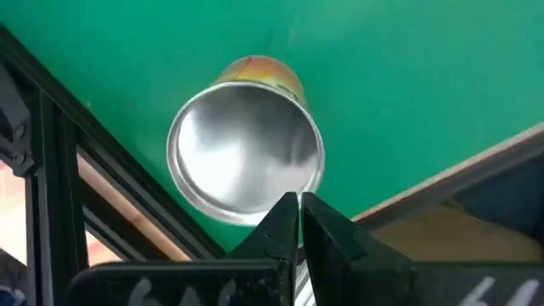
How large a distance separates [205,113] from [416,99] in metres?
0.160

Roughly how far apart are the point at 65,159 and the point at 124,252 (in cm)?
11.1

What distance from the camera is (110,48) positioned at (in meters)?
0.187

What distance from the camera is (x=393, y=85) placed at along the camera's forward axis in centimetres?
19.7

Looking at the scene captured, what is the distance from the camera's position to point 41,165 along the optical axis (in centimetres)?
16.2

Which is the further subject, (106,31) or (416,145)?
(416,145)

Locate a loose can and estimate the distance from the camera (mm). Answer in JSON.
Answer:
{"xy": [246, 153], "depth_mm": 125}

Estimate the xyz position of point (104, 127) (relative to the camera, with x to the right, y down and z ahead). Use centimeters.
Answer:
(-13.2, -2.2, 21.3)

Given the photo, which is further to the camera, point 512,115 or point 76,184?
point 512,115

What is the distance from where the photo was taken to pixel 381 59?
0.189 m

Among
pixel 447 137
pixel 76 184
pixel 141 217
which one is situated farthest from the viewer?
pixel 141 217

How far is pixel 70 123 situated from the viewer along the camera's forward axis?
19.1 centimetres

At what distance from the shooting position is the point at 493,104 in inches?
7.96

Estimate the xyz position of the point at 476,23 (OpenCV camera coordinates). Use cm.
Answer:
(13.2, -8.7, 17.8)

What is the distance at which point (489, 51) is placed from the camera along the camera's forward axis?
18.6 centimetres

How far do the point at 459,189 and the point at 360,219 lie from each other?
84mm

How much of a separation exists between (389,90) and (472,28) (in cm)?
6.3

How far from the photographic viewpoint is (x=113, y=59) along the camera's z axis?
0.190 meters
